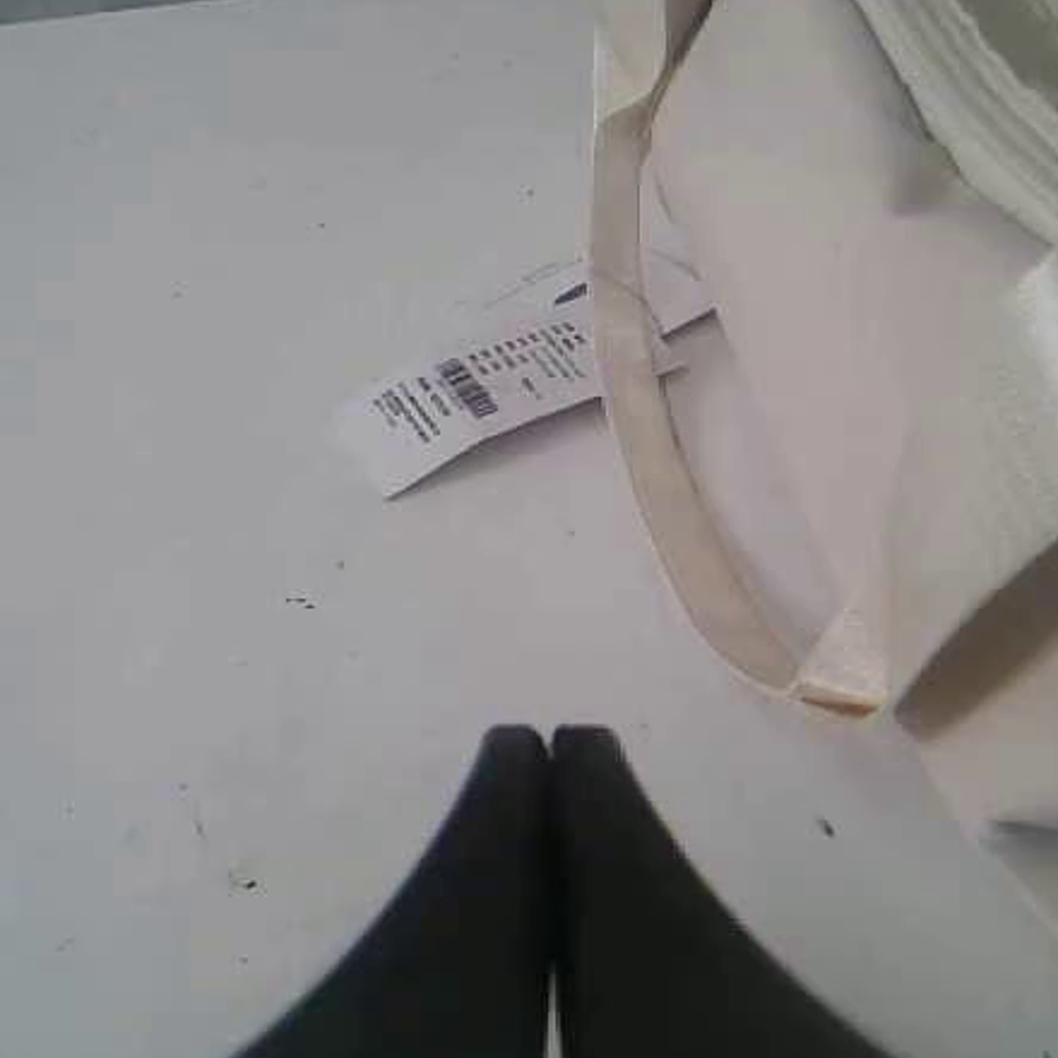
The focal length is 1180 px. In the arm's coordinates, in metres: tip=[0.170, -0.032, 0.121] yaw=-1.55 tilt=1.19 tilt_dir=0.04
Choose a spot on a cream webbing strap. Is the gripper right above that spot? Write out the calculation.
Cream webbing strap: at (667, 479)
Going straight down, the gripper lands: below the picture
Gap right in the picture ≈ 0.031 m
Gap up in the picture ≈ 0.178 m
Picture right, in the arm's axes = (cos(yaw), sin(yaw)) = (cos(-1.55), sin(-1.55)) = (0.021, -1.000)
Picture up, in the arm's axes = (-sin(yaw), cos(yaw)) = (1.000, 0.021)
Move = gap right × picture right + gap up × picture up = 0.031 × (0.021, -1.000) + 0.178 × (1.000, 0.021) = (0.179, -0.027) m
Goal = tip + move = (0.170, -0.032) + (0.179, -0.027) = (0.349, -0.059) m
Distance to move = √(0.179² + (-0.027)²) = 0.181 m
Lined up (within 0.02 m)? 0.181 ≥ 0.02, so no
